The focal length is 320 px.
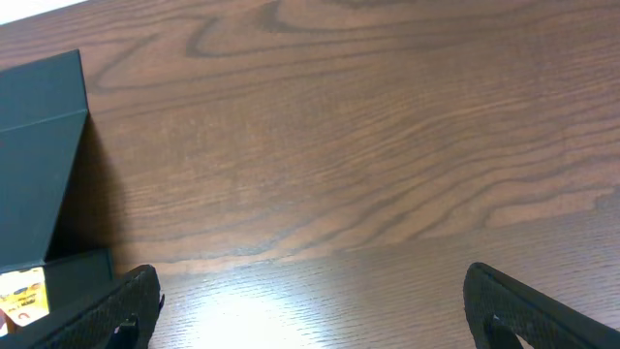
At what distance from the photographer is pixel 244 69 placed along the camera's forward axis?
356 mm

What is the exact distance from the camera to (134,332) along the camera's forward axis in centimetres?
8.4

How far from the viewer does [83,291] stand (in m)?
0.321

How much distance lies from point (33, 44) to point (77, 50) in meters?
0.065

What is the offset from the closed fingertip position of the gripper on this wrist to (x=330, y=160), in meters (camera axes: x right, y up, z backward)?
(0.026, 0.048, -0.245)

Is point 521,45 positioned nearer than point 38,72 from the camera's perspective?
Yes

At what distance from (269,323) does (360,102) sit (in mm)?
261

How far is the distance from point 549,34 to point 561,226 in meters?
0.193

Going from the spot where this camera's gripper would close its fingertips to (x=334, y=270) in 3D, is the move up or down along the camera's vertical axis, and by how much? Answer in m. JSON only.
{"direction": "down", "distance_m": 0.070}

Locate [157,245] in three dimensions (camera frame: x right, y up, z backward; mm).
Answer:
(-174, -85, -363)

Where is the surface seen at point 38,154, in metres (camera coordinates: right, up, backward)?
(-0.308, 0.021, -0.357)

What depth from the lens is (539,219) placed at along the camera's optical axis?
312 millimetres

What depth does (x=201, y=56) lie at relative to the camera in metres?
0.363

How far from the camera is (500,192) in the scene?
31.7 cm

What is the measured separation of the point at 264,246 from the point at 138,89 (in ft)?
0.784

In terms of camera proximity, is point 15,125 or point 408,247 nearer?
point 408,247

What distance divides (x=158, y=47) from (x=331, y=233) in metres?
0.296

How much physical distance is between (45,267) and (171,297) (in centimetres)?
12.5

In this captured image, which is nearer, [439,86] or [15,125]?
[439,86]

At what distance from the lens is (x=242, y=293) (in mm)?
349

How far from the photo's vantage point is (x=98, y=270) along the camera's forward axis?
34.5 centimetres

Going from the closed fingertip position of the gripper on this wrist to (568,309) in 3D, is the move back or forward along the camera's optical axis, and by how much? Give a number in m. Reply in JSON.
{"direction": "back", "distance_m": 0.029}

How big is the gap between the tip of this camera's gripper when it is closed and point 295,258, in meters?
0.254

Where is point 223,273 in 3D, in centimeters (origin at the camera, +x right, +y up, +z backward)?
(-9.4, -11.3, -35.2)

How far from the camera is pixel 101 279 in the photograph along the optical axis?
13.65 inches
